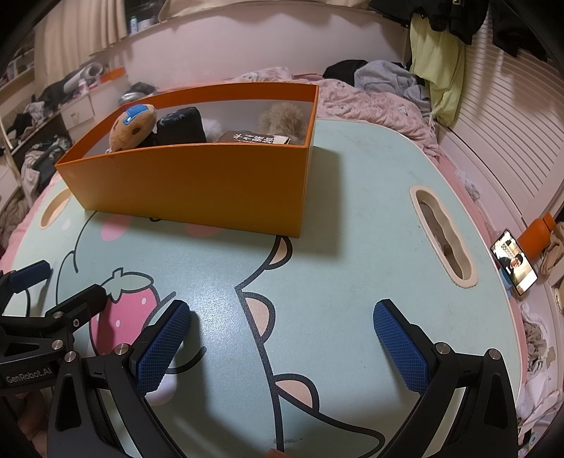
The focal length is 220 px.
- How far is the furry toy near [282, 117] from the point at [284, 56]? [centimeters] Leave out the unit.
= 114.3
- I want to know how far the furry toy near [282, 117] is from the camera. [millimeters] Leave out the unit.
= 185
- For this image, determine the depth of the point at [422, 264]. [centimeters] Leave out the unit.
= 13.4
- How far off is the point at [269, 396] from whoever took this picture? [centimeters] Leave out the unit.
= 8.8
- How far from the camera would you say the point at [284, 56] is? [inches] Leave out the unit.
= 35.6
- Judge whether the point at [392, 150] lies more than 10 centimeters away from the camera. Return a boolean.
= true
